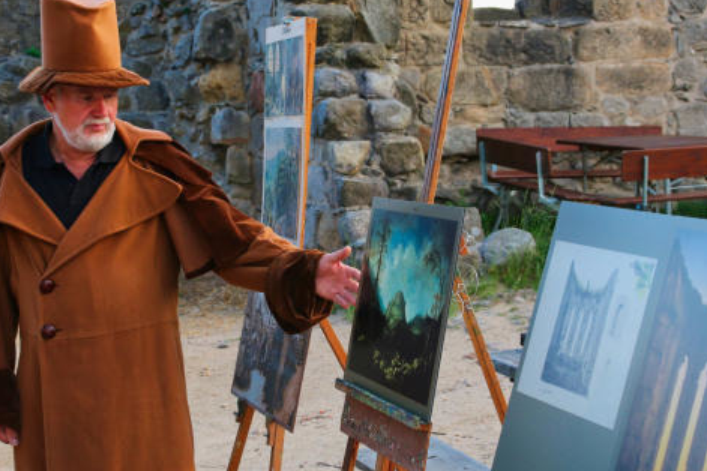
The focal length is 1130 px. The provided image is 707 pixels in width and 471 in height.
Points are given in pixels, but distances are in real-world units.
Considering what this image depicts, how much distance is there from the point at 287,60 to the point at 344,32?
13.2 ft

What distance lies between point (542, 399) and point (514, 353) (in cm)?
170

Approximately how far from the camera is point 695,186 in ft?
29.8

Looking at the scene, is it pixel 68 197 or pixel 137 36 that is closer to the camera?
pixel 68 197

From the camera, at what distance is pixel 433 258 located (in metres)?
2.60

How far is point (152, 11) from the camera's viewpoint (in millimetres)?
9446

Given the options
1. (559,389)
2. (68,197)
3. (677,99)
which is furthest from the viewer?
(677,99)

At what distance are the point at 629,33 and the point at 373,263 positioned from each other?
680 centimetres

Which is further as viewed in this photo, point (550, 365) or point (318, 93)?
point (318, 93)

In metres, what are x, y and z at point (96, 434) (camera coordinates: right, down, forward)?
(-0.62, 0.48, 2.69)

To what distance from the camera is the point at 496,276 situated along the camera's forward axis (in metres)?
7.68

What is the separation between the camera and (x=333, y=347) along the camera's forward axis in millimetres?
3450

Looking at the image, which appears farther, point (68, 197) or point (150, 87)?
point (150, 87)

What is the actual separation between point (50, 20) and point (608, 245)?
1439 mm

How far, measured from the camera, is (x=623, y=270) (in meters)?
2.22

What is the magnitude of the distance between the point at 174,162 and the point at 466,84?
6.13 meters

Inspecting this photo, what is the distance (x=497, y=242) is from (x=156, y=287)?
211 inches

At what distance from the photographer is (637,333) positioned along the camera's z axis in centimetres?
215

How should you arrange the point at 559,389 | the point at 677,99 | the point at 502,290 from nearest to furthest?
the point at 559,389, the point at 502,290, the point at 677,99

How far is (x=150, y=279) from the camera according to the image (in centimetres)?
279

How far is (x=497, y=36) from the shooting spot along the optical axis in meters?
8.81

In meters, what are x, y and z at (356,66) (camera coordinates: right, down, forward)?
(0.02, -1.15, 7.66)

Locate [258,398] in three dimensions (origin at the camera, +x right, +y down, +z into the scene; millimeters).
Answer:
(-290, 499, 3452)
